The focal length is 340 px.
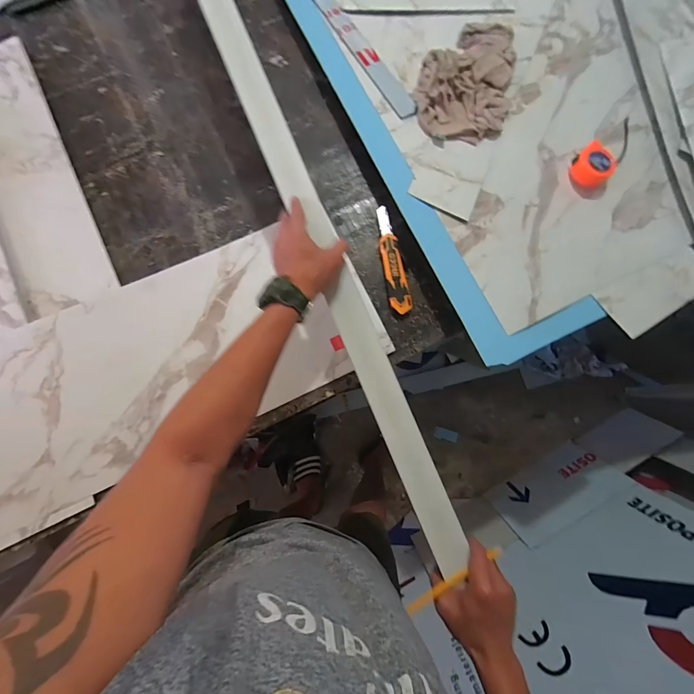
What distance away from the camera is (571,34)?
72.9cm

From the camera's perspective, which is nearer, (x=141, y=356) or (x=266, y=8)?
(x=141, y=356)

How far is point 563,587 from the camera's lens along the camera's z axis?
37.60 inches

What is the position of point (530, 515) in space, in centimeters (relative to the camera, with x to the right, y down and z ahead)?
(65.5, 60.1, 121.9)

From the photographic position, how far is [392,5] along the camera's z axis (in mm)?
719

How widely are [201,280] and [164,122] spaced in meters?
0.334

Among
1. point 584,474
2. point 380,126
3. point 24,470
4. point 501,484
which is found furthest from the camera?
point 501,484

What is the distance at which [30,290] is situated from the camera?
589 mm

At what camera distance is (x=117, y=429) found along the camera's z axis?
0.548 meters

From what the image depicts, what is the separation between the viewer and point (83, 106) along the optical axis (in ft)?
2.127

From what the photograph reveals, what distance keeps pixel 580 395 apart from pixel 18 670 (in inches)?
64.78

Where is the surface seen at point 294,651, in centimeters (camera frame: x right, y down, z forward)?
(-3.6, 20.6, 23.1)

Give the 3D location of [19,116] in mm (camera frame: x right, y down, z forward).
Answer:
(-601, -424, 627)

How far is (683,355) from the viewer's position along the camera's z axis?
4.254ft

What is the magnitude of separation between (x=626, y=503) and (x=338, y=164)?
129.7 cm

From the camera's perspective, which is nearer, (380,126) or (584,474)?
(380,126)

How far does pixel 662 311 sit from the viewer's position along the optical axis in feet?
1.954

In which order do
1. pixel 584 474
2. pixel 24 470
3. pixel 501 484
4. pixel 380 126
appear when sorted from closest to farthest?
pixel 24 470 < pixel 380 126 < pixel 584 474 < pixel 501 484

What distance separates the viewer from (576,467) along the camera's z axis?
124.0cm

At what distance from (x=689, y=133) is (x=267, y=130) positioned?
32.08 inches

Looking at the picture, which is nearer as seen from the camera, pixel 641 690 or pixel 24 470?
pixel 24 470

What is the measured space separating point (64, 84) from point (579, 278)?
103.8 cm

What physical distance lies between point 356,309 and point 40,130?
678mm
